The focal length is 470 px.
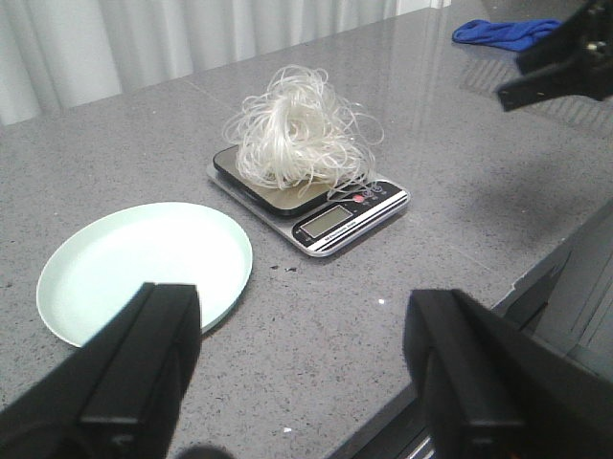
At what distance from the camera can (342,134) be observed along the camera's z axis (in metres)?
0.501

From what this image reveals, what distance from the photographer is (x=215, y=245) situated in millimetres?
458

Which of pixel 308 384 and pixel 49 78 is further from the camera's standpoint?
pixel 49 78

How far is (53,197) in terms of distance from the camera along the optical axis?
54.0cm

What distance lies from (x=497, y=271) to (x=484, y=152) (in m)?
0.222

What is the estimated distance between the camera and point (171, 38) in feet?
2.571

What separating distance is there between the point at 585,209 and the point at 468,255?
0.164 m

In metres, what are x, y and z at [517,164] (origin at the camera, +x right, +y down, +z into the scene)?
(0.263, -0.054, 0.591)

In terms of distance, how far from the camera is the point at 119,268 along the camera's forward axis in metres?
0.441

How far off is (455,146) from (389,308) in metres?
0.304

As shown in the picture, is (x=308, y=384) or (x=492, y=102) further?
(x=492, y=102)

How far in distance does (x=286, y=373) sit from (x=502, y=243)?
0.846 feet

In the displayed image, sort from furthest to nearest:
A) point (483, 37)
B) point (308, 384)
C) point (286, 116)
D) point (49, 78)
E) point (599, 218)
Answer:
point (483, 37) → point (49, 78) → point (599, 218) → point (286, 116) → point (308, 384)

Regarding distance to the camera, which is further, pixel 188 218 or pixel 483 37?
pixel 483 37

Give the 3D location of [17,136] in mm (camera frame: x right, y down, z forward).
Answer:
(-400, -100, 654)

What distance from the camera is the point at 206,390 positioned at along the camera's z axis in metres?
0.349

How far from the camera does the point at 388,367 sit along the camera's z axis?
1.192ft

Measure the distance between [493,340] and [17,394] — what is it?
0.376 m

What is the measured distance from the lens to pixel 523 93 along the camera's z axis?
36.6 cm

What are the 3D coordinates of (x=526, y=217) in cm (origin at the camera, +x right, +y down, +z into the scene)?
(23.6, 1.0, 50.8)

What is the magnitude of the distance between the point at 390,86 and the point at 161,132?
0.378 m

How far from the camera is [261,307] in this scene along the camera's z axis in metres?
0.410

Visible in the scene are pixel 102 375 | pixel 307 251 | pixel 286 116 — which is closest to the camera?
pixel 102 375
